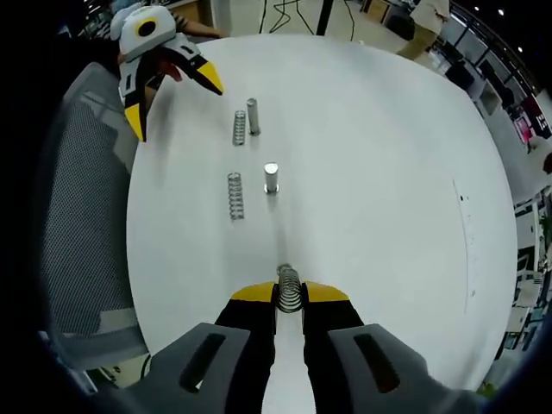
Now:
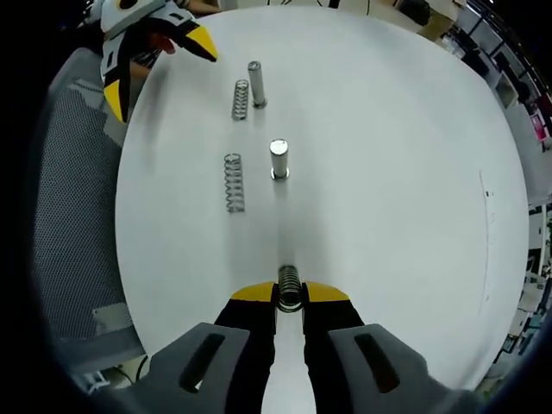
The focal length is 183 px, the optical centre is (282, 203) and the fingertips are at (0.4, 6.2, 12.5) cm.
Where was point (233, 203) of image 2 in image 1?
[235, 212]
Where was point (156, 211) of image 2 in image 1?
[167, 220]
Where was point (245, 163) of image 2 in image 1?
[244, 180]
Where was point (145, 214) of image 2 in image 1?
[156, 222]
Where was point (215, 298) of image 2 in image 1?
[213, 301]
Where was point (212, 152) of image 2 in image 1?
[215, 171]
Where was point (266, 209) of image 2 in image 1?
[261, 217]
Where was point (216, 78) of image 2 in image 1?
[218, 106]
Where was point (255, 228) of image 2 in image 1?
[252, 232]
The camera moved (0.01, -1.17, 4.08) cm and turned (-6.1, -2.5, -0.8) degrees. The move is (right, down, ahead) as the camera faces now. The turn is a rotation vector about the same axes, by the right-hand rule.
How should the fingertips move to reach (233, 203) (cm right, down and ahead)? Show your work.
In image 1: (235, 212)
Lens distortion: small
Without the rotation = (235, 212) rotated by (6.1, 2.5, 0.8) degrees = (243, 192)
Parallax in y = 192 - 203 = -11 px
Pixels from centre = 192 - 203 = -11 px
Depth = (focal length * move down - pixels from centre * move ahead) / parallax = (183 * (-1.17) - (-11) * 4.08) / (-11) = (-214.11 - (-44.88)) / (-11) = -169.23 / (-11) = 15.4 cm
Right of the camera = (x - centre x) * depth / focal length = (233 - 282) * 15.4 / 183 = -4.1 cm
Down from the camera = (y - centre y) * depth / focal length = (203 - 203) * 15.4 / 183 = 0.0 cm
Offset = (right, down, depth) - fingertips = (-4.1, 0.0, 15.4) - (0.4, 6.2, 12.5) = (-4.5, -6.2, 2.9) cm
Between the fingers? no
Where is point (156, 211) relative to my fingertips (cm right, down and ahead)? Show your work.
In image 1: (167, 220)
Lens distortion: too large to triangulate
Estimated depth: about 16.2 cm
Right of the camera: about -13.4 cm
Down from the camera: about 0.8 cm
Offset = (right, down, depth) - fingertips = (-13.4, 0.8, 16.2) - (0.4, 6.2, 12.5) = (-13.8, -5.4, 3.7) cm
Between the fingers? no
